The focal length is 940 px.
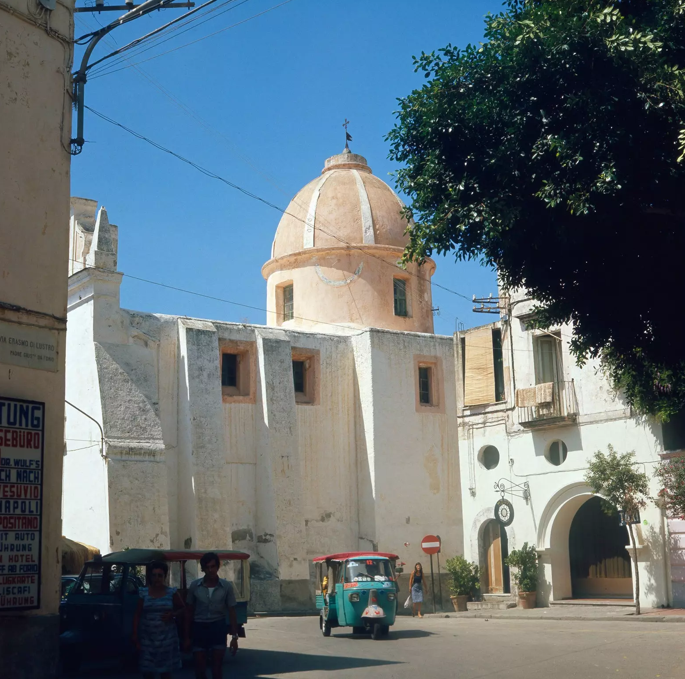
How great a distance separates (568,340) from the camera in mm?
22541

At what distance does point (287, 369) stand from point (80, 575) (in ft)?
46.5

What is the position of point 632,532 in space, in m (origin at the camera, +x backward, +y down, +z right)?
(-20.68, 4.26, 6.39)

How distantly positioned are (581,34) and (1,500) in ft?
24.8

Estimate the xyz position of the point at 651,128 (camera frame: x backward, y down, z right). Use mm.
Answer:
(-10128, -2273, 3332)

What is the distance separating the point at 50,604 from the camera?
8942 mm

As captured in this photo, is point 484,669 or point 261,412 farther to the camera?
point 261,412

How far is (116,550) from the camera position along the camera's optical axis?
905 inches

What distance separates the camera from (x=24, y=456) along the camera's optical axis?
886 centimetres

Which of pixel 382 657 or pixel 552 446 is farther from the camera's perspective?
pixel 552 446

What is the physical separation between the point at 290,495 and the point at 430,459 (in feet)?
17.1

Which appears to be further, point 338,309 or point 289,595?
point 338,309

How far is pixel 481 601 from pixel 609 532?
13.2 ft

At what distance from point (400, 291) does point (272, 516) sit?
931 centimetres

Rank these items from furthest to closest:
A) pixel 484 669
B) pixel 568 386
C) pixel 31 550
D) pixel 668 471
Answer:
pixel 568 386
pixel 668 471
pixel 484 669
pixel 31 550

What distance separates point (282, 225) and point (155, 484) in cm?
1140

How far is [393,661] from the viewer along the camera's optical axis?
12853 mm

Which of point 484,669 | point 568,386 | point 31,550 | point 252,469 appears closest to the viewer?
point 31,550

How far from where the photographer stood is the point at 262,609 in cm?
2454

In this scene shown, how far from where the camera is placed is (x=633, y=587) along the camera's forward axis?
71.4ft

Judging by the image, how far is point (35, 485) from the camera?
29.3ft

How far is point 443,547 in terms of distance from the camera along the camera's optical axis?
28.8 metres

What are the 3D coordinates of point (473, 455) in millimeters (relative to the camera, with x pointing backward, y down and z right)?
(-25029, 3098, 3504)
